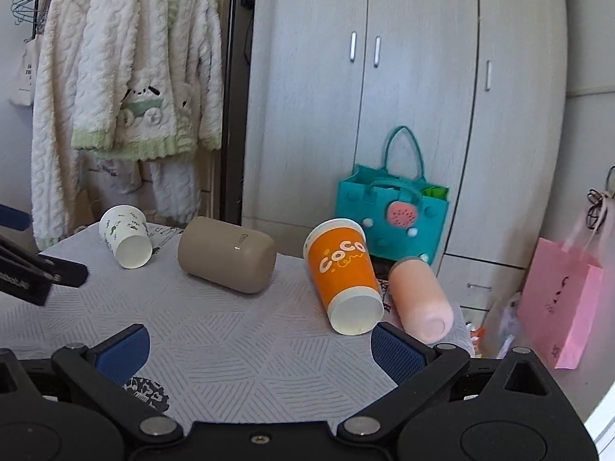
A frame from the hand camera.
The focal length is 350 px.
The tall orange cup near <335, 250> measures 69mm across.
